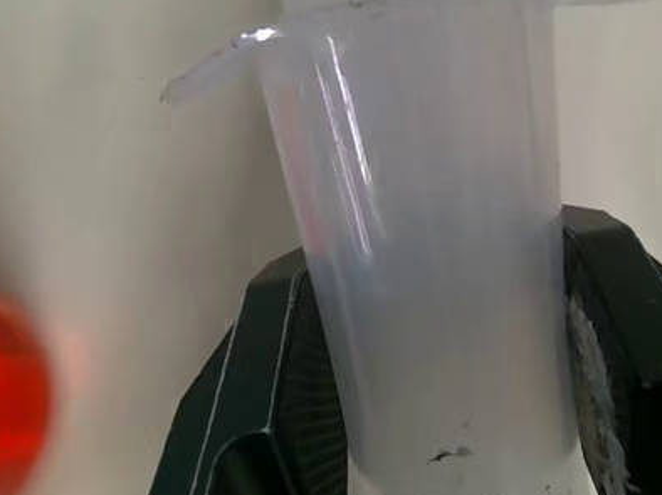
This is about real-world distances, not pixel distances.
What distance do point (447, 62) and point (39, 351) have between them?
139 millimetres

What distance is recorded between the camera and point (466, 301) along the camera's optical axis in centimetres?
7.3

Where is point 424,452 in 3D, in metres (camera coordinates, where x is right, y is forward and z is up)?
(0.012, 0.081, -0.025)

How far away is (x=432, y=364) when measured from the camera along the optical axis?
7.6 centimetres

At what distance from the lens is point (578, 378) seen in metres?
0.08

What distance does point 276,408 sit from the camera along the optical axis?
0.06 metres

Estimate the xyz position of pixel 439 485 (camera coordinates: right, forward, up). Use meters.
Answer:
(0.014, 0.083, -0.030)

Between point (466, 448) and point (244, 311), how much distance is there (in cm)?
3.2

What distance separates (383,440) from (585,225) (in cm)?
3.6

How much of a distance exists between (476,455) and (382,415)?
0.042 feet

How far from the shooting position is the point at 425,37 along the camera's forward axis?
0.217 feet

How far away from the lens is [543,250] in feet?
0.24

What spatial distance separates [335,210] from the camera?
0.244 ft

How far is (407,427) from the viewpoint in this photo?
80 mm

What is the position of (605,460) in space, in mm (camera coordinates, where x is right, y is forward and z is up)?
(30, 69, -23)

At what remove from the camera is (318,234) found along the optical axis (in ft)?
0.25

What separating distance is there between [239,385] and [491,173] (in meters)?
0.03

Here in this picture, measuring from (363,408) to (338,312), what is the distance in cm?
1.3
